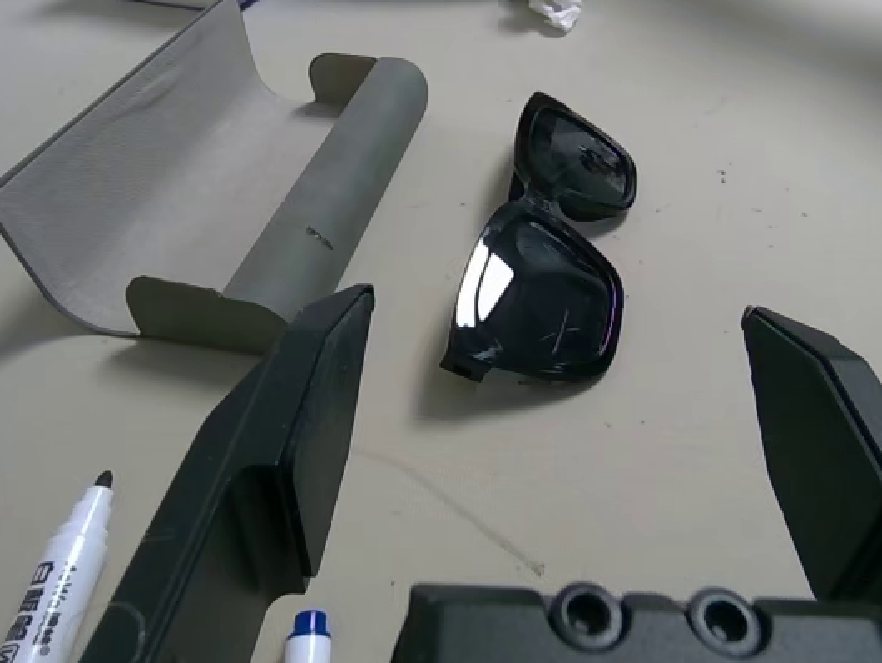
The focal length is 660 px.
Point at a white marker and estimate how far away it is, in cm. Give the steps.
Position in the image: (34, 655)
Edges: (35, 570), (90, 593)
Size in pixels = sqrt((90 - 35)^2 + (593 - 570)^2) = 60 px
True size: about 1.3 cm
Depth = focal length * true size / size in pixels = 660 * 1.3 / 60 = 14.3 cm
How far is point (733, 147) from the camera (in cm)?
29.1
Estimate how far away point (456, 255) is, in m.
0.248
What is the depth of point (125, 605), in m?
0.061
